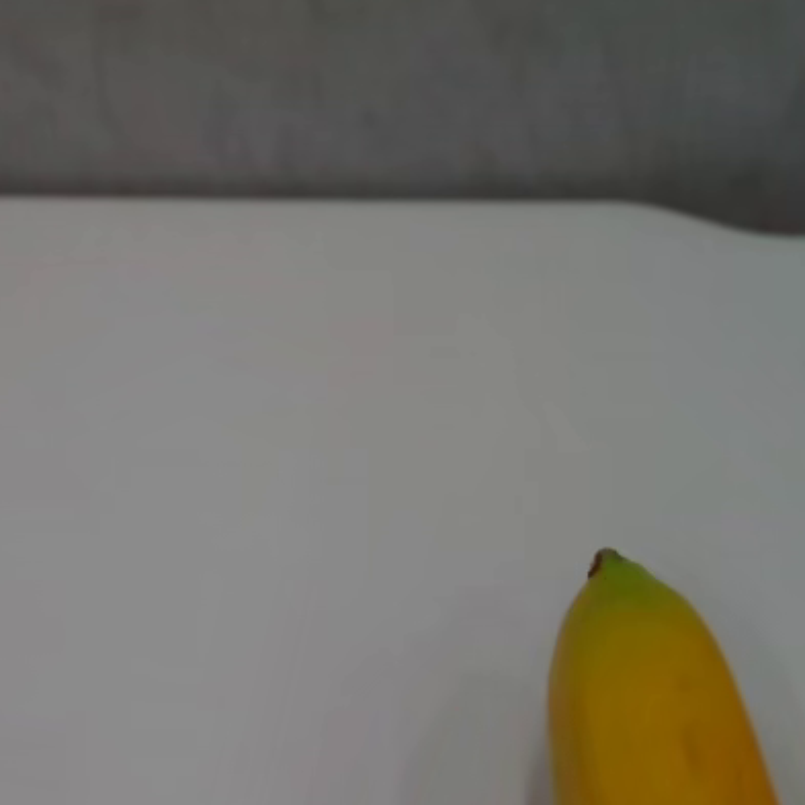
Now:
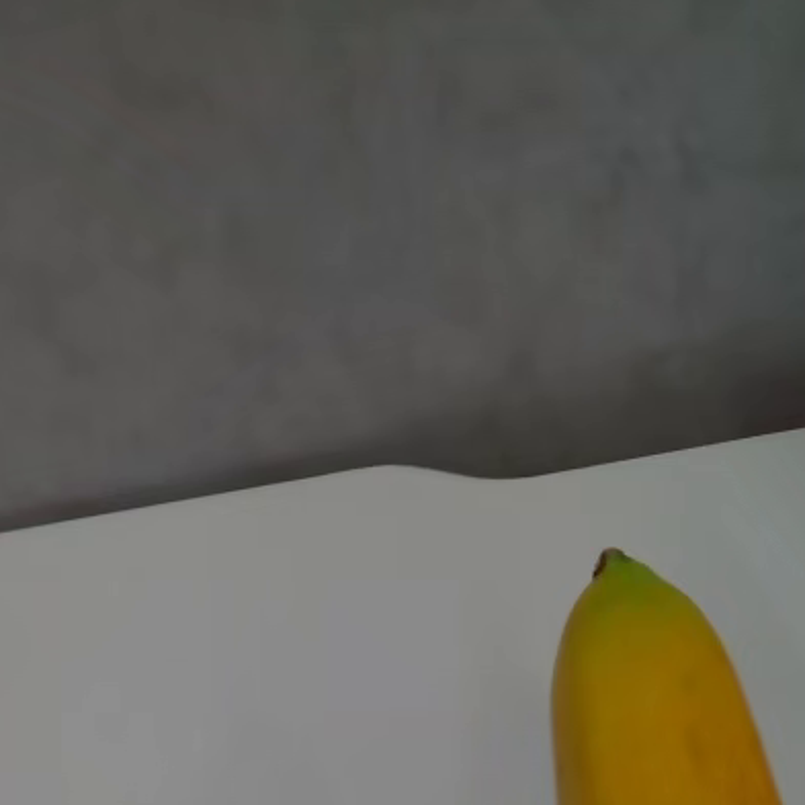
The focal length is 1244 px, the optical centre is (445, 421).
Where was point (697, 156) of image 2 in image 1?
out of view
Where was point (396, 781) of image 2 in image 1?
[630, 507]
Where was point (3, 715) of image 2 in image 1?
[218, 371]
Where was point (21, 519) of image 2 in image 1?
[253, 206]
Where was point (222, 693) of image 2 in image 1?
[448, 392]
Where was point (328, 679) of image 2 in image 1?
[564, 400]
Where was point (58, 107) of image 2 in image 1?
out of view
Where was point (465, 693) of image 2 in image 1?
[717, 440]
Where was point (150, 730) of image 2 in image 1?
[369, 412]
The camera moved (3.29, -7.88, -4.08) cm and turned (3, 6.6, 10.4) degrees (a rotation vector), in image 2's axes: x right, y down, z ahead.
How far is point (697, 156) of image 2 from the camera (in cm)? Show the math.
In image 1: out of view, so can't triangulate
Estimated depth ~ 45.3 cm
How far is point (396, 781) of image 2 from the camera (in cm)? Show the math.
In image 1: (630, 507)
Lens distortion: small
With the camera's turn undone = (630, 507) rotated by (-3, -6.6, -10.4) degrees = (505, 549)
Disparity in y = 549 - 781 = -232 px
Pixels from centre = 549 - 421 = 128 px
Depth = (focal length * move down - pixels from centre * move ahead) / disparity = (1244 * (-7.88) - 128 * (-4.08)) / (-232) = (-9802.72 - (-522.24)) / (-232) = -9280.48 / (-232) = 40.0 cm
